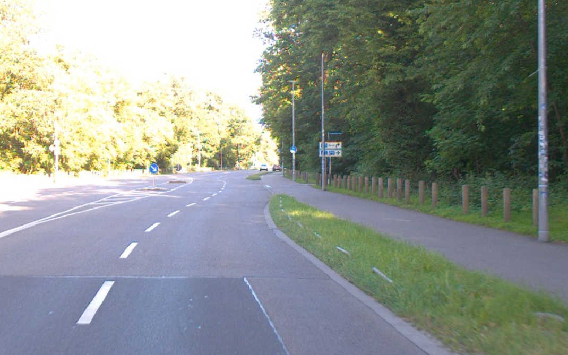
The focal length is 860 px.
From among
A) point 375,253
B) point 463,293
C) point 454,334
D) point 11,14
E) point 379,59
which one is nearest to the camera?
point 454,334

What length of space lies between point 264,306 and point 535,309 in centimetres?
284

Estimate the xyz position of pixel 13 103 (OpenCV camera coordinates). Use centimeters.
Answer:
(-2170, -566, 6712)

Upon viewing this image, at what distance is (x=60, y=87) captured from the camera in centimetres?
7002

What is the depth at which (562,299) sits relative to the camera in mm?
9159

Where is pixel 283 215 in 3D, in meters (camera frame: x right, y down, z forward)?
(-0.03, 0.99, 23.93)

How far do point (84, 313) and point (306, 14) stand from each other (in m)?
27.6

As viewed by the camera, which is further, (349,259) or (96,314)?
(349,259)

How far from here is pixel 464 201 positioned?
24.1 m

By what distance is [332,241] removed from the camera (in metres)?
15.8

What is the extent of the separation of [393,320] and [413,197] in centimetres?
2434

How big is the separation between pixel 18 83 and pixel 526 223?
190 ft

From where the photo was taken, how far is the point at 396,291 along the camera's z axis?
32.4 ft

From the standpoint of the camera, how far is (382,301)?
10.2 m

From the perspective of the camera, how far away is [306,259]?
47.9 feet

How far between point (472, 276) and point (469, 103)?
18791 mm

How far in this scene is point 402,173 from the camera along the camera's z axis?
36.6 m

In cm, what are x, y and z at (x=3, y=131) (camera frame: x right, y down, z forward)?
(-2413, -374, 7222)

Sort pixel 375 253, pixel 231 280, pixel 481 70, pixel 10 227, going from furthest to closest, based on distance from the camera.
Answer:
pixel 481 70
pixel 10 227
pixel 375 253
pixel 231 280

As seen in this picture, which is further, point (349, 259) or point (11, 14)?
point (11, 14)

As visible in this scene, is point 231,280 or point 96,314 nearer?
point 96,314

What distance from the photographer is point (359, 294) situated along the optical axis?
10.7 meters

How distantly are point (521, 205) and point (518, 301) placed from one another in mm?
14079
